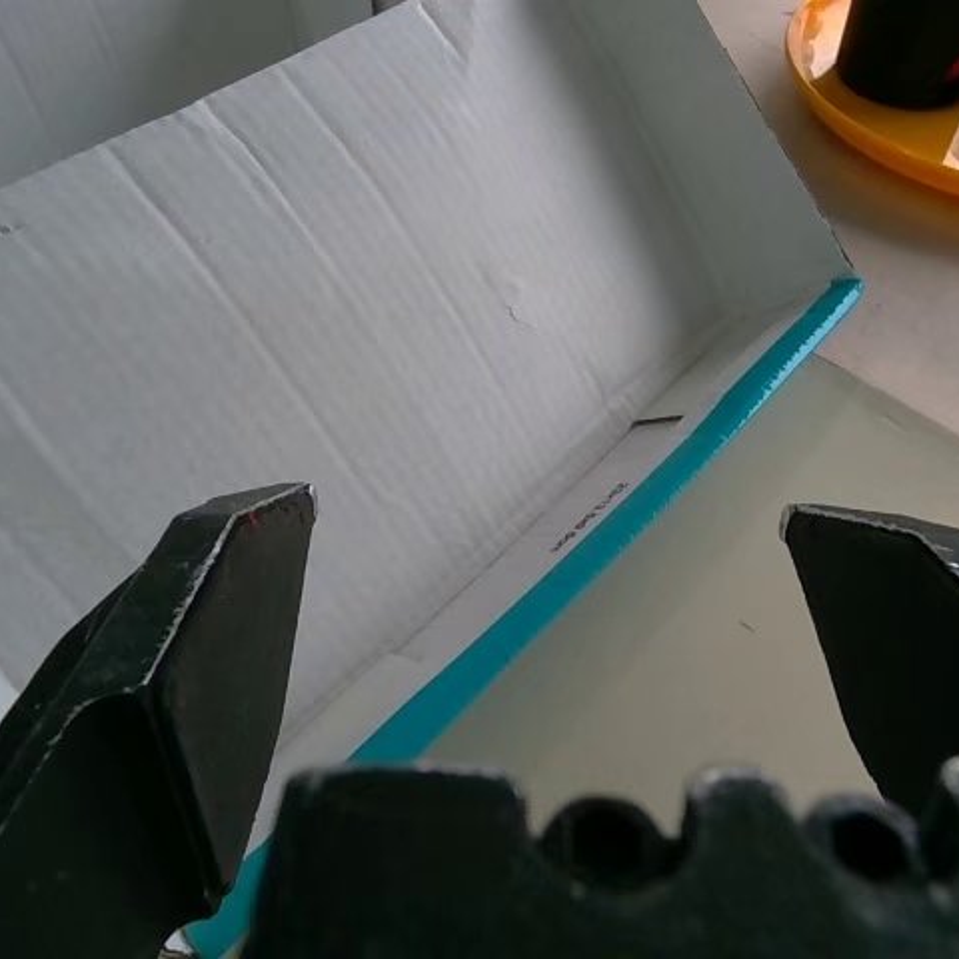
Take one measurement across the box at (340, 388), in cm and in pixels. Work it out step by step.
Actual span ≈ 14.3 cm
Edge pixels: (97, 145), (561, 609)
Span in pixels = √((561 - 97)² + (609 - 145)²) = 656 px
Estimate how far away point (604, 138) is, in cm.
24.7
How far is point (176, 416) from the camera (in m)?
0.17
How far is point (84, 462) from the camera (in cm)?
16.1
